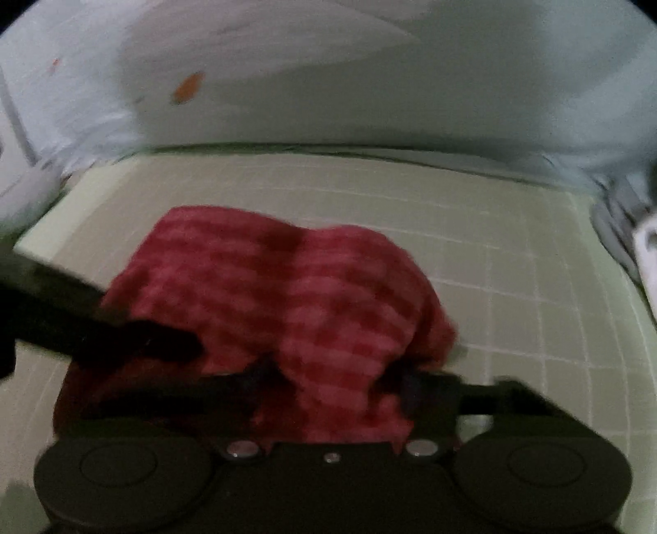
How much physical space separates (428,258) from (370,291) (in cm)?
10.8

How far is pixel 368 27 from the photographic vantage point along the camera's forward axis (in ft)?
0.69

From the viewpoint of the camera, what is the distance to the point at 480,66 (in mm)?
209

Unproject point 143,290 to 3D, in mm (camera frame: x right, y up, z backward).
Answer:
(-126, -4, -173)

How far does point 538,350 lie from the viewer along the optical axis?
159 mm

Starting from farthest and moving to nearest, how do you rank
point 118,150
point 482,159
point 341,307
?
point 118,150 > point 482,159 > point 341,307

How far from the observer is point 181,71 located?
28.0 cm

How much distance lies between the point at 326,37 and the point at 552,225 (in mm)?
283

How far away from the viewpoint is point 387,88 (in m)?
0.26

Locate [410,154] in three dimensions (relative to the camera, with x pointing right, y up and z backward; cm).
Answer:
(8.4, 14.4, -31.2)

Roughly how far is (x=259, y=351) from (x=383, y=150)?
10.54 inches

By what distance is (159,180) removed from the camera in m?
0.36

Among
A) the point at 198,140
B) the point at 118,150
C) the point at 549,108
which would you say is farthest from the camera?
the point at 118,150

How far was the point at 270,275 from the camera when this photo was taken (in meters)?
0.16

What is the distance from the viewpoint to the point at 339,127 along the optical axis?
1.026ft

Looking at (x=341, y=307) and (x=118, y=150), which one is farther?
(x=118, y=150)

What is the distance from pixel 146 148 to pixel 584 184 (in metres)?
0.67

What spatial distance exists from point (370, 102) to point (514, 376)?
281mm

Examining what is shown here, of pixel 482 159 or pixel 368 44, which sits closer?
pixel 368 44

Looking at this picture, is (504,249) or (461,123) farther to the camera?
(461,123)

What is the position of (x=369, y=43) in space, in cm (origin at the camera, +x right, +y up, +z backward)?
(3.3, 22.8, -22.2)

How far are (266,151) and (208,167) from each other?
7.9 cm

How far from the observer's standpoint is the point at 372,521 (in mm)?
37
